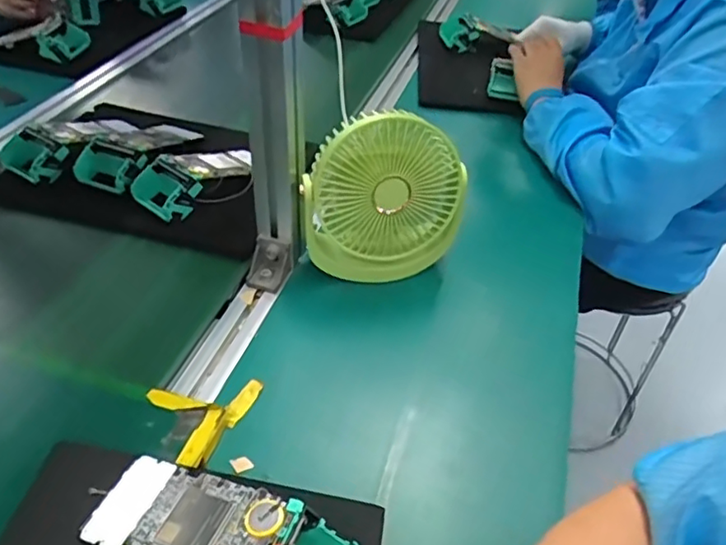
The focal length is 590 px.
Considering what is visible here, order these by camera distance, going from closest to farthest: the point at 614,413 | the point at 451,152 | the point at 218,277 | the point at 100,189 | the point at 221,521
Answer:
the point at 221,521 → the point at 451,152 → the point at 218,277 → the point at 100,189 → the point at 614,413

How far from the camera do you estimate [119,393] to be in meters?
0.50

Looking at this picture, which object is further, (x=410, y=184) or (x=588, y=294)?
(x=588, y=294)

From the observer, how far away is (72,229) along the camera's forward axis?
0.69 meters

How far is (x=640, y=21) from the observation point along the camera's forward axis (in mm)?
851

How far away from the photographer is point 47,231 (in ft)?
2.28

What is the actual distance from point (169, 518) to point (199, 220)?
38.2cm

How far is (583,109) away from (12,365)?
726 millimetres

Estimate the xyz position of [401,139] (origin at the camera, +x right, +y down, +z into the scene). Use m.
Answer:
(0.036, -0.124, 0.555)

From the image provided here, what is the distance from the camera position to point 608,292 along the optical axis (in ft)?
3.37

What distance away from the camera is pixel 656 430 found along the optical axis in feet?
4.41

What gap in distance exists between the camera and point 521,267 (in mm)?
774

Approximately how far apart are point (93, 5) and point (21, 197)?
1.805ft

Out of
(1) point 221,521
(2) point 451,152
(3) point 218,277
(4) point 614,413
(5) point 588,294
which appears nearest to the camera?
(1) point 221,521

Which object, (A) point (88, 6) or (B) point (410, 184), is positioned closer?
(B) point (410, 184)

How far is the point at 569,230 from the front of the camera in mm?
768

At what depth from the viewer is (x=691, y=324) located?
3.757 feet

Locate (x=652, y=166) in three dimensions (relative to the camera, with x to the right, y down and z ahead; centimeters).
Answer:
(34.4, -12.6, 70.8)

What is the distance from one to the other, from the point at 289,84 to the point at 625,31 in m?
0.64

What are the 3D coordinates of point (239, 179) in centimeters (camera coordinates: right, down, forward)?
(-14.7, -11.0, 70.8)

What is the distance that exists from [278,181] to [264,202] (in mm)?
34

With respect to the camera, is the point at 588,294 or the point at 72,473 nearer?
the point at 72,473

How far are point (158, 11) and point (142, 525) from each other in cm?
105.5
